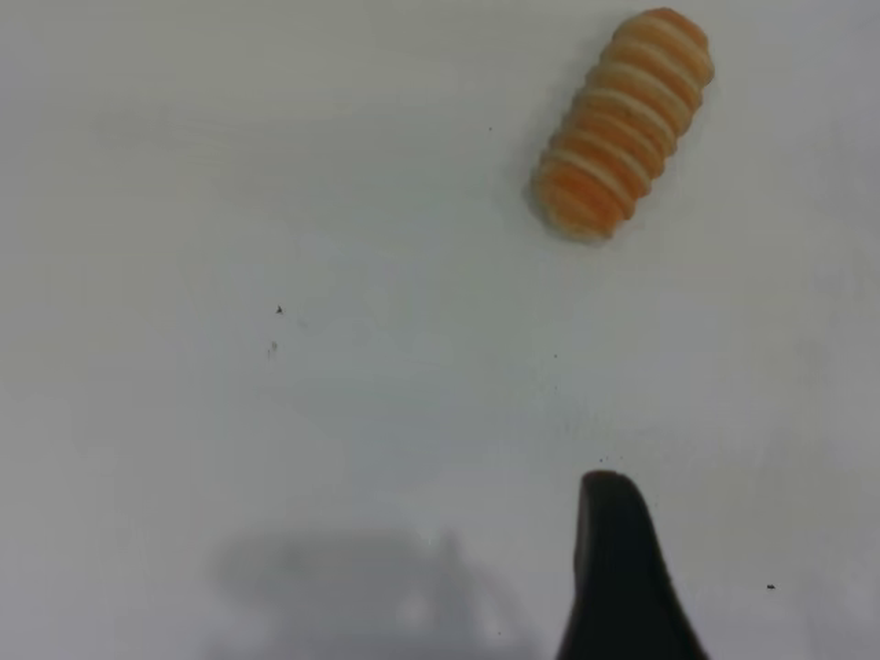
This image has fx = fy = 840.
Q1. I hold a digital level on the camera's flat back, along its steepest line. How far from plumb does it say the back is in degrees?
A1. 74°.

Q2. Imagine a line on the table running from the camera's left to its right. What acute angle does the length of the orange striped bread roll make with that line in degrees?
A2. 60°.

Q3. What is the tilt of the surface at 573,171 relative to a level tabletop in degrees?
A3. 17°.

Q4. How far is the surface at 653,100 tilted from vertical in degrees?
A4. 75°.

